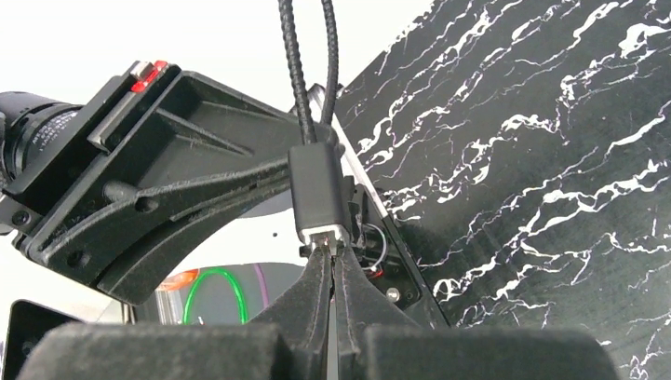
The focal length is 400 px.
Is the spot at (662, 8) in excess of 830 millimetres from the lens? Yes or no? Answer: No
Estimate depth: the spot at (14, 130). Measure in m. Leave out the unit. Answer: 0.20
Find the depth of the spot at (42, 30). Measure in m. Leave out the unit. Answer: 0.51
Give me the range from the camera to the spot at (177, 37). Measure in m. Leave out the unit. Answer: 0.57
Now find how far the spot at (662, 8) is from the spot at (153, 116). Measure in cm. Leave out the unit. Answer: 53
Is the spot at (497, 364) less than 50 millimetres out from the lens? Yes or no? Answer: Yes
